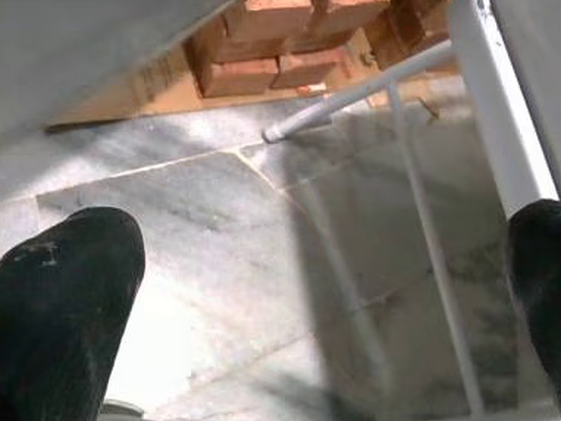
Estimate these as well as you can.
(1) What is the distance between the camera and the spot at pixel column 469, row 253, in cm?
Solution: 88.3
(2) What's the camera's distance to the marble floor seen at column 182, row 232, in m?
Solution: 0.730
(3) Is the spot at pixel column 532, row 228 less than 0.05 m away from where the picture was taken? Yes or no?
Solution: no
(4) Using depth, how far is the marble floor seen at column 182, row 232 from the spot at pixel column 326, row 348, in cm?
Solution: 23.0
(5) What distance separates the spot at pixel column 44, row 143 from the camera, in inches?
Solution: 27.6
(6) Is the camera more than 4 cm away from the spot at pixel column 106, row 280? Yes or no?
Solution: yes
